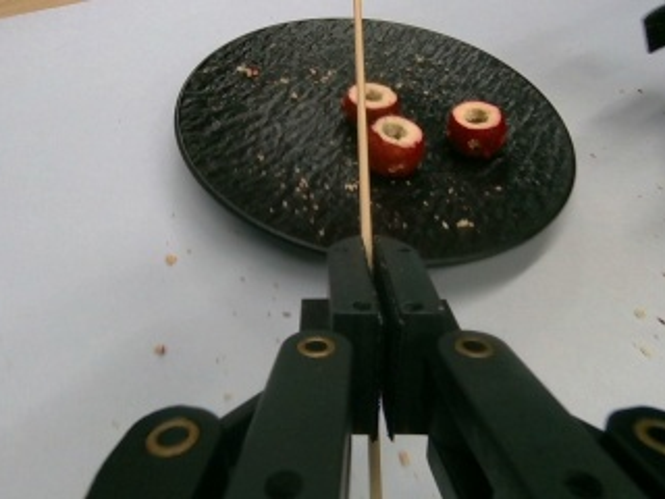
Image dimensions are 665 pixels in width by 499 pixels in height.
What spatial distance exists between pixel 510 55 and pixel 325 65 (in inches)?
6.12

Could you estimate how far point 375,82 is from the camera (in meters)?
0.283

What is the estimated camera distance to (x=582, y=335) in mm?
193

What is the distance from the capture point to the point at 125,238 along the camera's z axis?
0.656ft

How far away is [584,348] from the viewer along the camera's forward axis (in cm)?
18.9

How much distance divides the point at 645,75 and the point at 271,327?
348 millimetres

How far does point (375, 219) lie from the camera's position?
0.204m

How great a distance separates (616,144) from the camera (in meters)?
0.284

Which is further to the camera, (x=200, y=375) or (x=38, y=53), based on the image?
(x=38, y=53)

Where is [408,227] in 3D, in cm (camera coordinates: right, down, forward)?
(3.3, -1.0, 20.1)

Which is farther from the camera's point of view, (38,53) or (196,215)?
(38,53)

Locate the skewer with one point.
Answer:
[360, 102]

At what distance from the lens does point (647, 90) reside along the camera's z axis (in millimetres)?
329

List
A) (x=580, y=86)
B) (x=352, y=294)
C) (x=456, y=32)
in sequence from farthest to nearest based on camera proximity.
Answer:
1. (x=456, y=32)
2. (x=580, y=86)
3. (x=352, y=294)

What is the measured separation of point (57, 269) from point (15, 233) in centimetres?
3.0

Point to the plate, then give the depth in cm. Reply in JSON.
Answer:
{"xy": [267, 134], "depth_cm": 23.8}

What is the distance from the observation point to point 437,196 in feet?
0.725

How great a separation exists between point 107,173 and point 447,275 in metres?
0.174

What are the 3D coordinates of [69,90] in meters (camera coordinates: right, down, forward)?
(-0.156, -0.094, 0.262)
